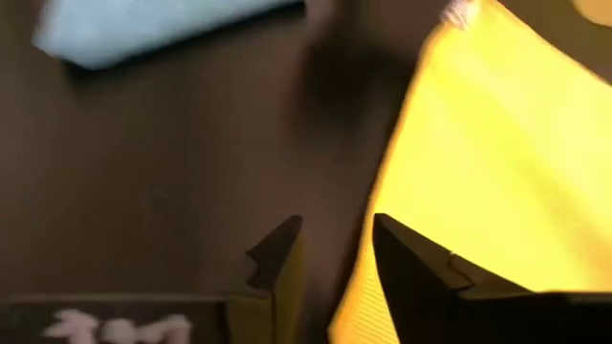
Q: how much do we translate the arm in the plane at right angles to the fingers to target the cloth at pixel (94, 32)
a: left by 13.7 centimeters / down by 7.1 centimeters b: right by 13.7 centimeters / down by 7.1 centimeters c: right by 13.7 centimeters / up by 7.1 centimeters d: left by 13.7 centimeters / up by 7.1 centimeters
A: d
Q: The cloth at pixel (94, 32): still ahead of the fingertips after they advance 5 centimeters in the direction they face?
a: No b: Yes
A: b
